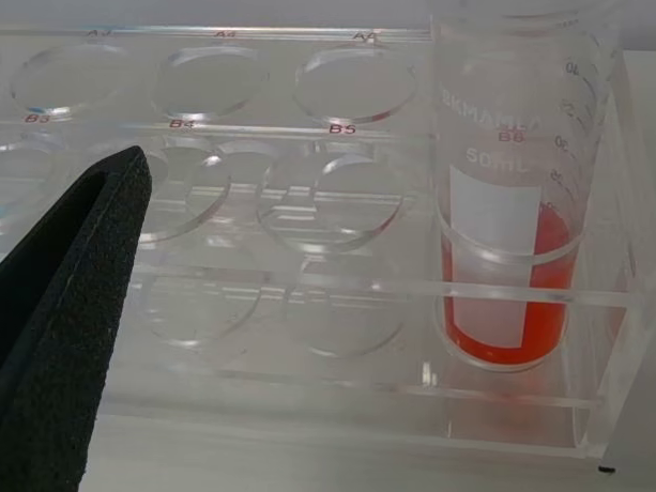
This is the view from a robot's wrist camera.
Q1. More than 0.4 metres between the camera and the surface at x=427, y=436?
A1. Nope

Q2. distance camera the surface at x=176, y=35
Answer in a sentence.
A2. The distance between the lens and the surface at x=176, y=35 is 0.32 metres.

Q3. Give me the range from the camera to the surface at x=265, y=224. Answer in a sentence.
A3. The distance between the lens and the surface at x=265, y=224 is 0.23 metres.

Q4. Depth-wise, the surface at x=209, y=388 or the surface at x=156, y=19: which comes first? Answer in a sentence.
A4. Comparing the surface at x=209, y=388 and the surface at x=156, y=19, the smaller distance from the camera belongs to the surface at x=209, y=388.

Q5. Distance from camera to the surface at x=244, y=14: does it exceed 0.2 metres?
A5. Yep

